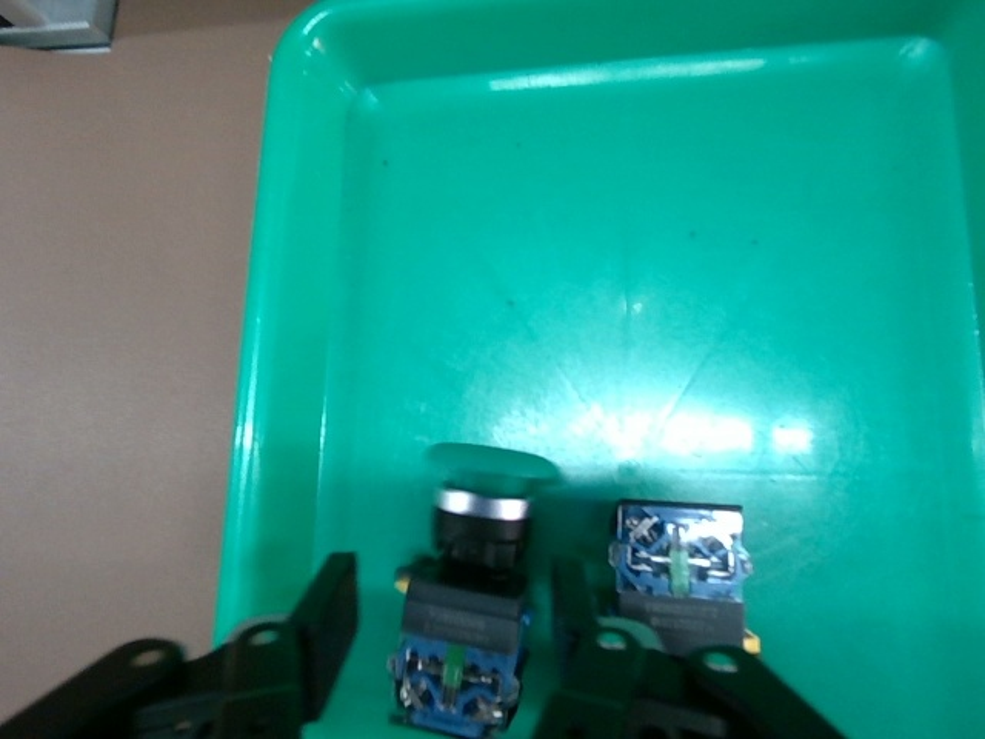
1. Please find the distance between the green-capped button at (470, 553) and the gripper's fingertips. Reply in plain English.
From the end effector fingertips to the green-capped button at (470, 553) it is 0.4 inches.
